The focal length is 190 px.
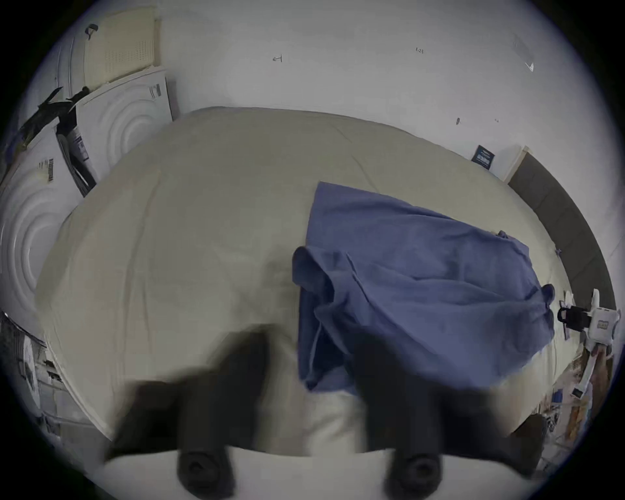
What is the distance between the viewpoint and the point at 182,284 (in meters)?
0.182

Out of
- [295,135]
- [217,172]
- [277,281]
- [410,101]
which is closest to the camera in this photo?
[277,281]

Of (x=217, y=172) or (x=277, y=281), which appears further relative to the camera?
(x=217, y=172)

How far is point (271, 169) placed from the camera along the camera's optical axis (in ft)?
1.069

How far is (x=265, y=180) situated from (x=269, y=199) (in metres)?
0.054

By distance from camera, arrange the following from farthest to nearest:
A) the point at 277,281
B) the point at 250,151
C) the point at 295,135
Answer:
1. the point at 295,135
2. the point at 250,151
3. the point at 277,281

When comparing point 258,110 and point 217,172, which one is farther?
point 258,110

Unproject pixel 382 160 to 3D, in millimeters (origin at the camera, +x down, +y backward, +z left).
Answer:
(-232, -416, -179)

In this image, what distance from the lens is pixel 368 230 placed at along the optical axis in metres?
0.233

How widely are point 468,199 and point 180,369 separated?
0.696 metres

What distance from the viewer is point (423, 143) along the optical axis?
2.170 feet

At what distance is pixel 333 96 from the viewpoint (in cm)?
67.9

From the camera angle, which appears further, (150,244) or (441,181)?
(441,181)

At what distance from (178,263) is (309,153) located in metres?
0.342

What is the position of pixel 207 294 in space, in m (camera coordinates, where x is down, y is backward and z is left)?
(0.048, -0.181, 0.117)

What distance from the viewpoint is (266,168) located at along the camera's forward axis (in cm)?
32.7

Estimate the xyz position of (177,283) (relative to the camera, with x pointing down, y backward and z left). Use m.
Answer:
(0.039, -0.182, 0.163)

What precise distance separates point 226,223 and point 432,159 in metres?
0.701

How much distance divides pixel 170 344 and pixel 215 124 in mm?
692

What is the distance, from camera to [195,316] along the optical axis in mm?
165

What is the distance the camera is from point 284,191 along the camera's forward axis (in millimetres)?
288

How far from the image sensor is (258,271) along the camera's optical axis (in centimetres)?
20.4

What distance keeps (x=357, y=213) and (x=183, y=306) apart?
0.822 ft
